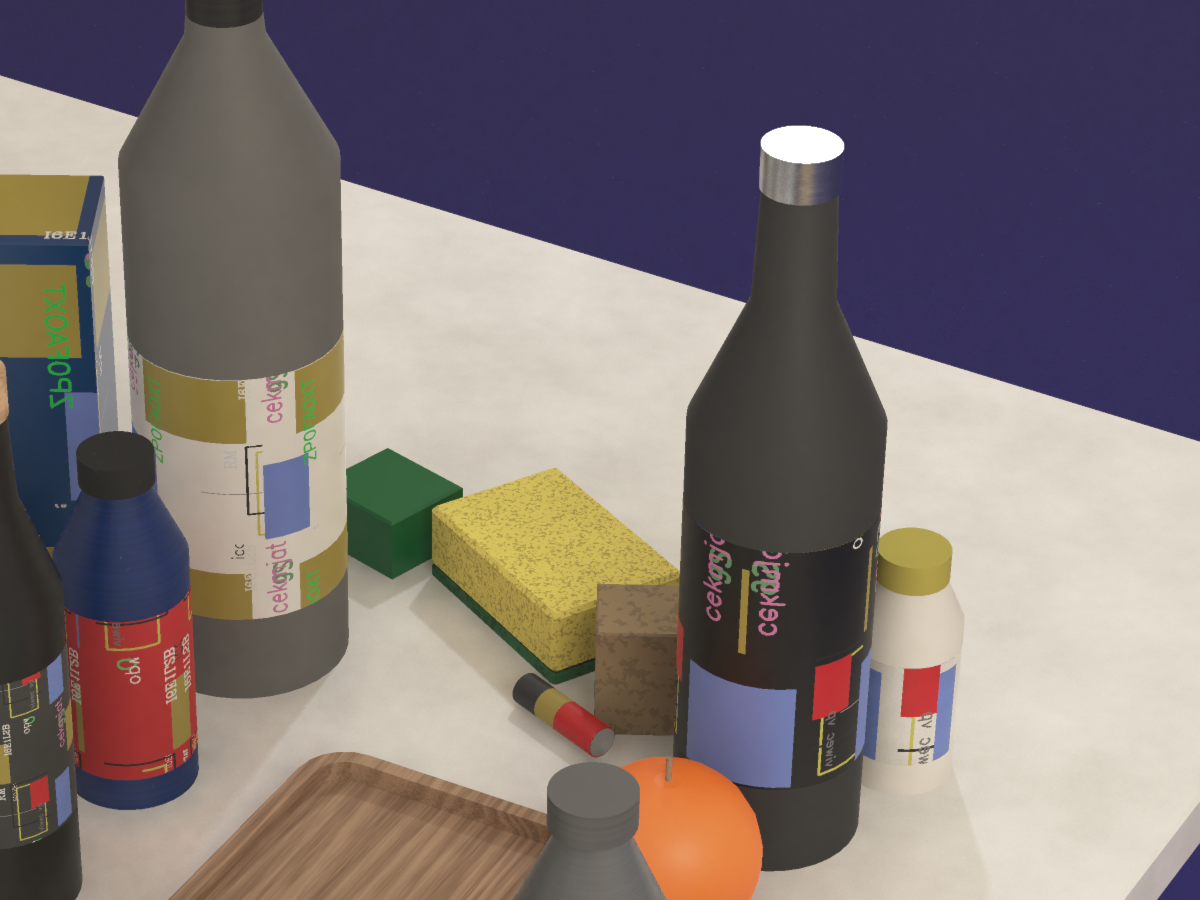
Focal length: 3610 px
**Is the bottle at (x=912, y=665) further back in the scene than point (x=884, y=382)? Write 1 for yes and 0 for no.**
0

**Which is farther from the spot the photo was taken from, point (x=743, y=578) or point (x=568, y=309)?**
point (x=568, y=309)

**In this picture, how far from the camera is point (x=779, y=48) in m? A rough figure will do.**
3.6 m

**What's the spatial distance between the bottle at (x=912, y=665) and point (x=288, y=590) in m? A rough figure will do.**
0.3 m

